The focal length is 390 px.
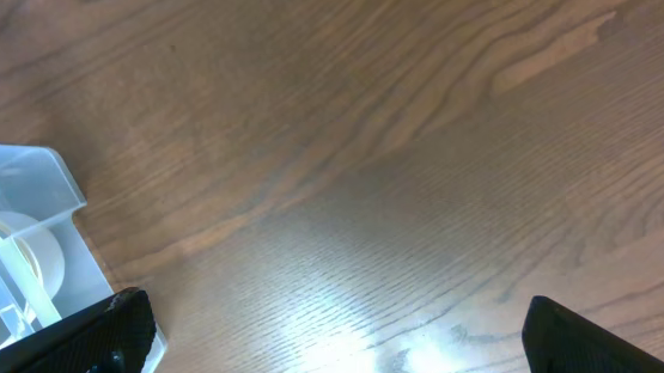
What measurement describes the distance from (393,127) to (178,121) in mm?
197

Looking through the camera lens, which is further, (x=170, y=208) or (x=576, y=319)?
(x=170, y=208)

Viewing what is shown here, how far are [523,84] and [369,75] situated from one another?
0.445 ft

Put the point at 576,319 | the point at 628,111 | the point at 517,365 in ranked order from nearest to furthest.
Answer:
the point at 576,319 → the point at 628,111 → the point at 517,365

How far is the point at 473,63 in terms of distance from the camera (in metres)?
0.337

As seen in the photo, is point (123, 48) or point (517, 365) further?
point (517, 365)

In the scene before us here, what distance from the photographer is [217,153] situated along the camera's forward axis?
361 millimetres

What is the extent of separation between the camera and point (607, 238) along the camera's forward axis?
1.168ft

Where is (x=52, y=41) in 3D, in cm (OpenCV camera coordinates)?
(-25.6, -13.3, 35.1)

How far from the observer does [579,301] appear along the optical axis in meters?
0.367

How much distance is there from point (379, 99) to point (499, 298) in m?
0.220

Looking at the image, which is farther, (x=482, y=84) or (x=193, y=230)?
(x=193, y=230)

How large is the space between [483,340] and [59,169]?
1.442ft

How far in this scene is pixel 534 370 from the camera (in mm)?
89

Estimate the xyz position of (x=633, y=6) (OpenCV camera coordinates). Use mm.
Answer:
(256, -153, 324)

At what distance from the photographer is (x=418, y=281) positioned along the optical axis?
37.1 cm

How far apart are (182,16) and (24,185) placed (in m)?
0.223

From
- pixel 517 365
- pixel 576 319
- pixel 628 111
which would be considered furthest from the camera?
pixel 517 365

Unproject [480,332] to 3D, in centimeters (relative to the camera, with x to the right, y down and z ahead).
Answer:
(14.4, 14.2, 37.6)

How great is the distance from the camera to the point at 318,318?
0.382 metres

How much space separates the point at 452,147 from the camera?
1.147 ft

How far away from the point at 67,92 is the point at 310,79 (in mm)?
227

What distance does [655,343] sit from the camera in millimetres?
370
